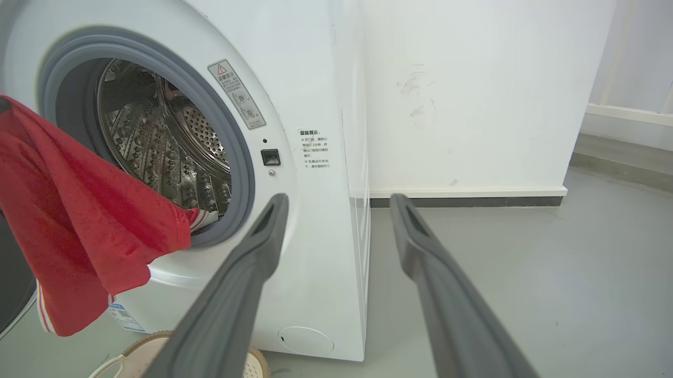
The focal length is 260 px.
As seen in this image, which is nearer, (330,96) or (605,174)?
(330,96)

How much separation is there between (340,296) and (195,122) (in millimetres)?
656

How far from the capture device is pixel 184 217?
1.189ft

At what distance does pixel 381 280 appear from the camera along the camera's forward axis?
0.721 meters

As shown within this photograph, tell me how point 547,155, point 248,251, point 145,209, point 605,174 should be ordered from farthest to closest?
point 605,174, point 547,155, point 145,209, point 248,251

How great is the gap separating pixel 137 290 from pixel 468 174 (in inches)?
38.57

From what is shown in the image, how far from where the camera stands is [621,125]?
109.4cm

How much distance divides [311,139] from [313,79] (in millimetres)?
63

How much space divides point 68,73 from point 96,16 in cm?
10.5

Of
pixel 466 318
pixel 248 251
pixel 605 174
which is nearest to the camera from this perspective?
pixel 466 318

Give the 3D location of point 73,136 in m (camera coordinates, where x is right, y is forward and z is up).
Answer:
(-0.414, 0.393, 0.077)

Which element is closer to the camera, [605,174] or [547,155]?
[547,155]

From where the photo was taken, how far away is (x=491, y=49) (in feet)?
2.312

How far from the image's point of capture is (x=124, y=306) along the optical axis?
1.823 feet

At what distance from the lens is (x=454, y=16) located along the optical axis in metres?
0.680

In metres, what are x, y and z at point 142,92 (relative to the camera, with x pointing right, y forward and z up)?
(-0.454, 0.599, 0.219)

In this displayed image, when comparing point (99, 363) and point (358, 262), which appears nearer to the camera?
point (358, 262)

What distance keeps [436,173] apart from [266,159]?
2.413 ft

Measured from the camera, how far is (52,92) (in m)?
0.333

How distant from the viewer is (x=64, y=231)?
0.914 ft

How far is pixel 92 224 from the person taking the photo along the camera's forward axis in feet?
0.917

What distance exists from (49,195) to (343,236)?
1.109ft

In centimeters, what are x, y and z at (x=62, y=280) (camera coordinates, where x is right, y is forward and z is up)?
(-30.6, 27.4, -10.8)
